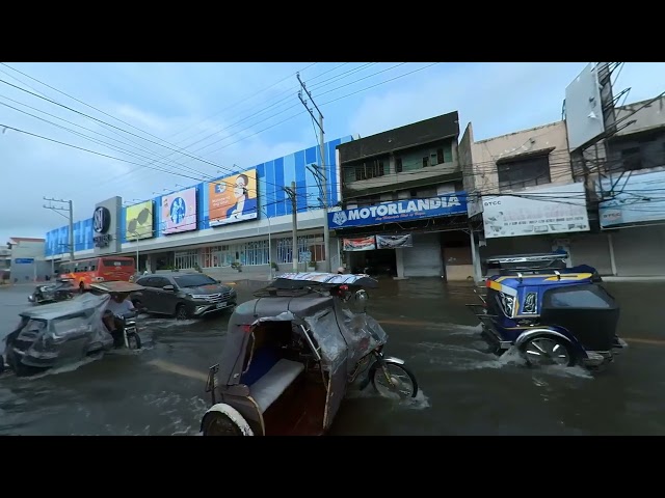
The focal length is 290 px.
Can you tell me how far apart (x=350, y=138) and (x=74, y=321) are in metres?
22.1

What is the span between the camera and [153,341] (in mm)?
7621

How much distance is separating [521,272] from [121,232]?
50046mm

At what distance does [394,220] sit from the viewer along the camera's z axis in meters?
18.8

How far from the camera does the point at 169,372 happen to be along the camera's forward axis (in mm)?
5590

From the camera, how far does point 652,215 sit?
41.7 ft

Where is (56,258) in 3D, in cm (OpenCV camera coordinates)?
(-5052, 181, 5366)

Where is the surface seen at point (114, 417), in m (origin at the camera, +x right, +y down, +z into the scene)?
(-2.97, 2.31, 4.00)

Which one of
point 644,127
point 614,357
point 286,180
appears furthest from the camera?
point 286,180

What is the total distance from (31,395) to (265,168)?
25.9 meters

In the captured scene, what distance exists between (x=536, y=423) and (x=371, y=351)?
2022 millimetres

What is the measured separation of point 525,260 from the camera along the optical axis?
5.58 metres

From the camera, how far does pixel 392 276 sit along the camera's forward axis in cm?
2153

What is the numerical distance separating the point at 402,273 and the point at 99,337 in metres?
17.6

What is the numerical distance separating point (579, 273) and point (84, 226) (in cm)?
6343

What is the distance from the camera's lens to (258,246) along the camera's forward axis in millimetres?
28469

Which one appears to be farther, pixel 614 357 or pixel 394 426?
pixel 614 357

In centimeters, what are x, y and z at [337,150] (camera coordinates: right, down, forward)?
(38, -799, 2383)

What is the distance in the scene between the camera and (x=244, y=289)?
61.7 ft

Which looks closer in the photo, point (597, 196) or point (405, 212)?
point (597, 196)

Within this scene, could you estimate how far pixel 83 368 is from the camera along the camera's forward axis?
5938 millimetres

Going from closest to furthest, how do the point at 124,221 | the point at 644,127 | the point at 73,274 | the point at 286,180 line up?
1. the point at 644,127
2. the point at 73,274
3. the point at 286,180
4. the point at 124,221

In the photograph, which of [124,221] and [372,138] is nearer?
[372,138]
